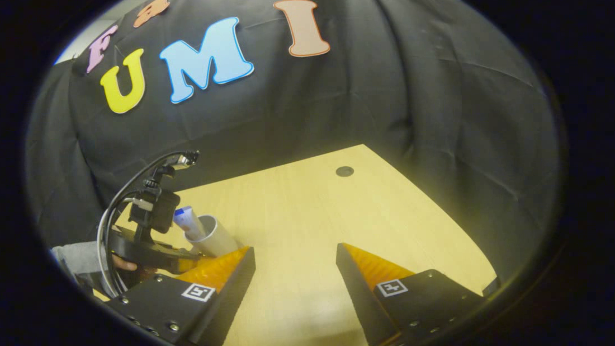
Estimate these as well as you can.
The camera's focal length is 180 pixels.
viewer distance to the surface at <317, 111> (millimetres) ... 585
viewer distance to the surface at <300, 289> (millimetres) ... 229
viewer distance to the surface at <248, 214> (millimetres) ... 417
